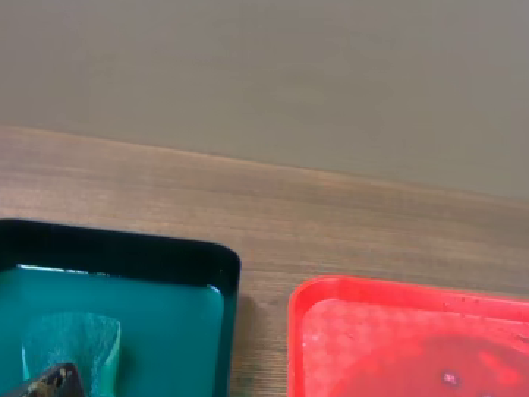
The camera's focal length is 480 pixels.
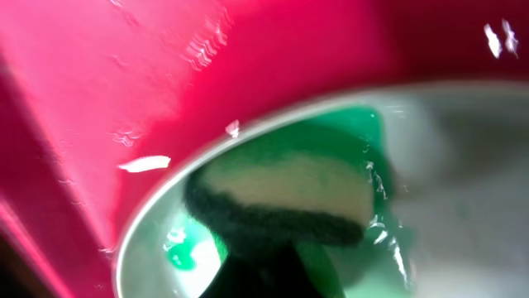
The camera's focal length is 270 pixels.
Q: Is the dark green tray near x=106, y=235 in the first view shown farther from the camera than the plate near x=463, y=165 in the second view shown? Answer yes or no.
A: Yes
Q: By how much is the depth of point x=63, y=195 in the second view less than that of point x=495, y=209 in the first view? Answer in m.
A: 0.510 m
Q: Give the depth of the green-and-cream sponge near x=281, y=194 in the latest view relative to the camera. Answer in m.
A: 0.079 m
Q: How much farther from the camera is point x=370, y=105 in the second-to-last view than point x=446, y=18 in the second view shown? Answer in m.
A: 0.520 m
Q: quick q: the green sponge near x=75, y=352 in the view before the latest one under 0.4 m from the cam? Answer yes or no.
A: Yes
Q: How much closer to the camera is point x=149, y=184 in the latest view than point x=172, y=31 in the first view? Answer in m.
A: 0.453 m
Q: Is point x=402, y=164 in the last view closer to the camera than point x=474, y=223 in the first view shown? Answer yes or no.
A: Yes
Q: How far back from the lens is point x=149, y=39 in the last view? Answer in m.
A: 0.069 m
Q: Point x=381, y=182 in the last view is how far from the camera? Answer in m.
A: 0.087 m
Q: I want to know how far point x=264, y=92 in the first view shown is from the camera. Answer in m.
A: 0.579 m
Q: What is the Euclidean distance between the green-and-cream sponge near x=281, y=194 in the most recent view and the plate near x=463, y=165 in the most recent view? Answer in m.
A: 0.057 m
